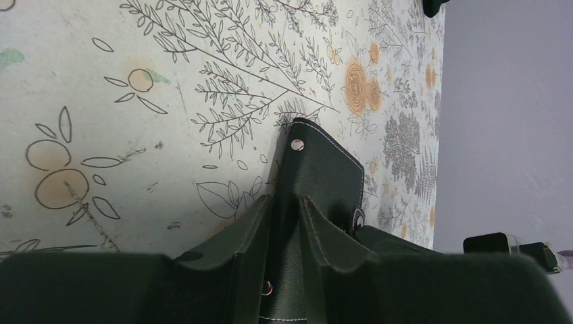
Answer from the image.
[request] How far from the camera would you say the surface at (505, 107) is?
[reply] I'd say 517 millimeters.
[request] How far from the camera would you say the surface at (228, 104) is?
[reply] I'd say 130 millimeters.
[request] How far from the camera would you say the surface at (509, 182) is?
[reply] I'd say 503 millimeters.
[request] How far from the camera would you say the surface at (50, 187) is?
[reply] I'd say 80 millimeters.
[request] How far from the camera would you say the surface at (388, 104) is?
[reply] I'd say 305 millimeters.
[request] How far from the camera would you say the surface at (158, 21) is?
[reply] I'd say 103 millimeters.
